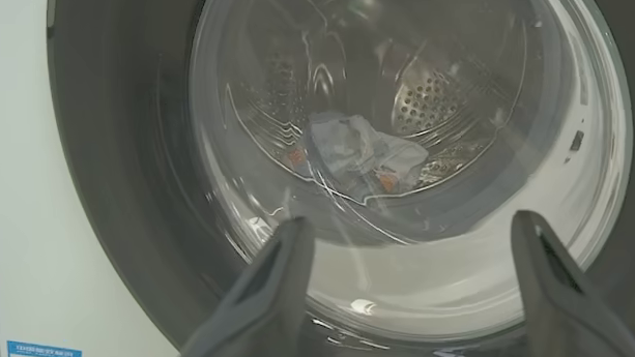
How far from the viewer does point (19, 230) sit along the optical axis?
1.429 feet

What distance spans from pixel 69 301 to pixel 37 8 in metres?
0.24

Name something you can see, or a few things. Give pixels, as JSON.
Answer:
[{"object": "clothes", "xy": [363, 154]}]

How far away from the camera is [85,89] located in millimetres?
353

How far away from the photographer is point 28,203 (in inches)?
16.66

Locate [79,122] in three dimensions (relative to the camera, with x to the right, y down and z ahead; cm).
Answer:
(-15.2, -3.7, 36.4)

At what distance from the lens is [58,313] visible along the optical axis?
0.48m

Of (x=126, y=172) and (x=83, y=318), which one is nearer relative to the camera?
(x=126, y=172)

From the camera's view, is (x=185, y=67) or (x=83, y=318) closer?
(x=185, y=67)

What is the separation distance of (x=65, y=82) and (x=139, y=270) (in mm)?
143

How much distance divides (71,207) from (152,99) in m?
0.12

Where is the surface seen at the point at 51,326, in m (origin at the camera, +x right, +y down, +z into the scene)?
(-0.221, 0.124, 0.487)

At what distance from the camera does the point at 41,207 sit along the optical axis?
42.5 cm

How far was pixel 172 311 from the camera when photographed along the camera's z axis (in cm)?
40.9

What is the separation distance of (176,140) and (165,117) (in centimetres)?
1.9

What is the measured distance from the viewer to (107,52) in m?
0.34

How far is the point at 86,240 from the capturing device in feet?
1.45
